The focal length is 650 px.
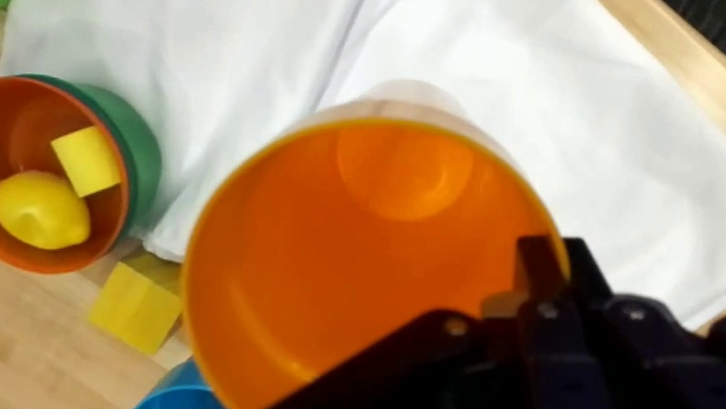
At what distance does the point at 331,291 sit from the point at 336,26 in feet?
0.773

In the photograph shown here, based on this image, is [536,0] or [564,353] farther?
[536,0]

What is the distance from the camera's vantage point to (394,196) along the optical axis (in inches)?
9.82

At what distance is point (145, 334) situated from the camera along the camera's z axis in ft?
1.450

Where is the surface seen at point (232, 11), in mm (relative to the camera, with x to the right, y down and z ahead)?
(-80, -120, 420)

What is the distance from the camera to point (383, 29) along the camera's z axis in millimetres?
407

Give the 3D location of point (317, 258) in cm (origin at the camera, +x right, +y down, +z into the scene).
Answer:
(-1.5, 1.8, 22.3)

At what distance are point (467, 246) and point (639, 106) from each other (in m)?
0.227

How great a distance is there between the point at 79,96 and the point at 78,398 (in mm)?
249

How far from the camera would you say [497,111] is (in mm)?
410

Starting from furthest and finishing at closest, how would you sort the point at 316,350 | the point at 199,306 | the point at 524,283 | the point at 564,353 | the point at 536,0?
1. the point at 536,0
2. the point at 316,350
3. the point at 199,306
4. the point at 524,283
5. the point at 564,353

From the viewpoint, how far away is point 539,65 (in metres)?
0.396

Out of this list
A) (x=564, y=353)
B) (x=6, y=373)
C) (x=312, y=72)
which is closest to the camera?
(x=564, y=353)

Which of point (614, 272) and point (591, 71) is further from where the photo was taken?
point (614, 272)

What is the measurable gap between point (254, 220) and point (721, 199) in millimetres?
330

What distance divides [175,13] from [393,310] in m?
0.289

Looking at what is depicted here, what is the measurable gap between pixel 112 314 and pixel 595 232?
0.323 metres

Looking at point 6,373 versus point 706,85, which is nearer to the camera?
point 706,85

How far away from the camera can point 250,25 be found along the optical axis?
419mm

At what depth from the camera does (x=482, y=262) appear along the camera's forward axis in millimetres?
216

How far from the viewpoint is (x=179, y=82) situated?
0.438 m

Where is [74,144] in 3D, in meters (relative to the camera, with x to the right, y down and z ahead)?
(-0.169, -0.035, 0.409)

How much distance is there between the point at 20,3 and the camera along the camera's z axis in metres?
0.444
